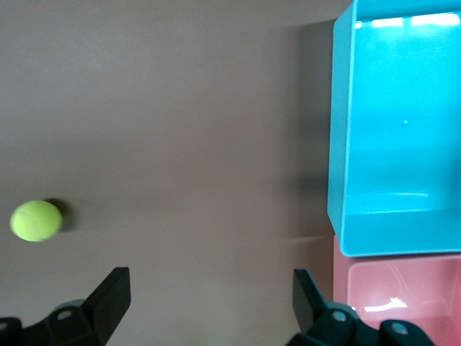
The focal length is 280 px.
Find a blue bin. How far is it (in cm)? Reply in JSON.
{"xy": [394, 184], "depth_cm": 44.5}
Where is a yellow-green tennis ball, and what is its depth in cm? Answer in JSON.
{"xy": [36, 221], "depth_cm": 43.3}
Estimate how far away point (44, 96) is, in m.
0.415
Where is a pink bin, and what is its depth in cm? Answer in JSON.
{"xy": [413, 288], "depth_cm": 50.9}
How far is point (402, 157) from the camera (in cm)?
43.0
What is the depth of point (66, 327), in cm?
9.9
